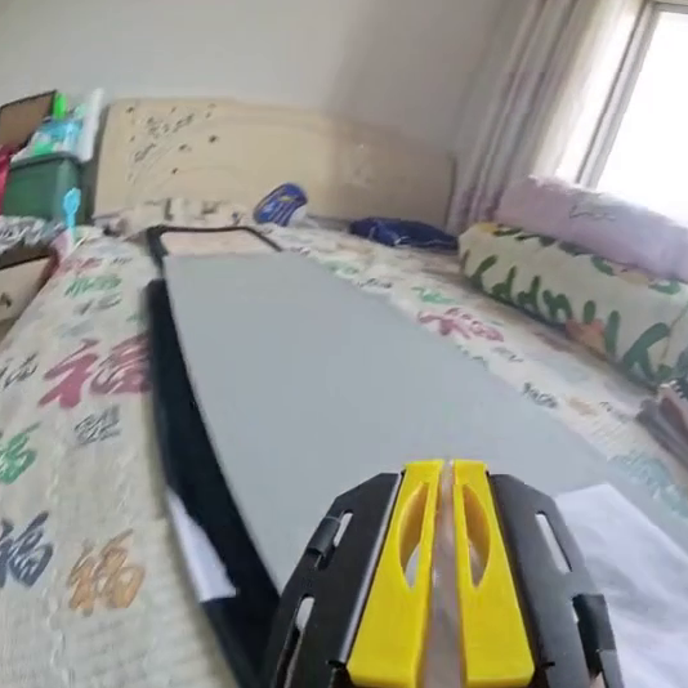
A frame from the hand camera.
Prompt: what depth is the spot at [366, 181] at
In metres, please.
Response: 2.94 m

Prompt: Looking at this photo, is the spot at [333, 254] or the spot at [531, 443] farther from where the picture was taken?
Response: the spot at [333, 254]

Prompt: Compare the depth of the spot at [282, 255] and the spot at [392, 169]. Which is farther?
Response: the spot at [392, 169]

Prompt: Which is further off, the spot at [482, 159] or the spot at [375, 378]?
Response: the spot at [482, 159]

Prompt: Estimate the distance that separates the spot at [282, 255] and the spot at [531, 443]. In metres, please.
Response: 1.41 m

